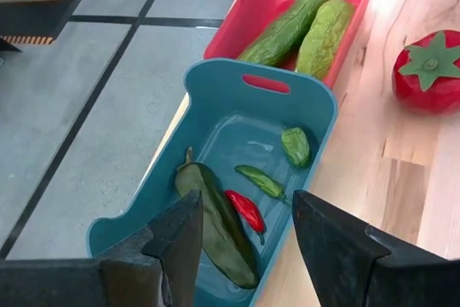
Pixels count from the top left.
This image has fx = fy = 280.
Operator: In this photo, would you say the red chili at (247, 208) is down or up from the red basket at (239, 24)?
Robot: down
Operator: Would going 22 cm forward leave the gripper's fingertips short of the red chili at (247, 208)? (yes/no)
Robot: no
